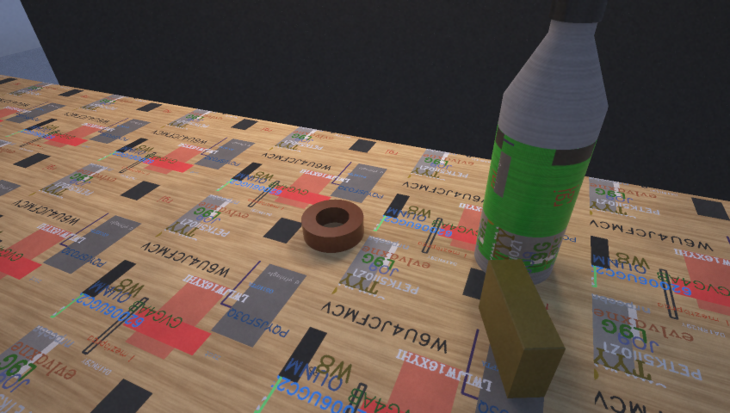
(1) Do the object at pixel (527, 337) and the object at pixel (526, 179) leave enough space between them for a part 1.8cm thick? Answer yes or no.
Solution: yes
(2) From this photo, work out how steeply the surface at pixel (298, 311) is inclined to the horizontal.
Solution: 0°
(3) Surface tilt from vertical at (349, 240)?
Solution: 0°
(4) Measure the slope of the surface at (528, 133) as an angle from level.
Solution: 90°
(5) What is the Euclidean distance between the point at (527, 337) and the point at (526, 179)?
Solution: 10.7cm
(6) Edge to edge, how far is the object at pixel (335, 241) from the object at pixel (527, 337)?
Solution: 12.4cm
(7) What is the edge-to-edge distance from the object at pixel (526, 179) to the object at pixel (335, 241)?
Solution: 10.4cm
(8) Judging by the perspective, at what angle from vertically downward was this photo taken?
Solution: 54°
